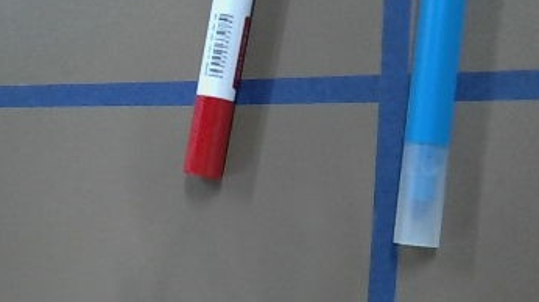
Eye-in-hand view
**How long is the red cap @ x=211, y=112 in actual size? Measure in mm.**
30 mm

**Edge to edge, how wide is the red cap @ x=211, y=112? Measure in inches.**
0.6 in

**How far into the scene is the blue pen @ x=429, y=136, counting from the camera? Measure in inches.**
9.5 in

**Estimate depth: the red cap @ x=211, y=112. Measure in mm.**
276 mm

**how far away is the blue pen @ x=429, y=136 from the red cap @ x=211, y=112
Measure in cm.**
8.4 cm

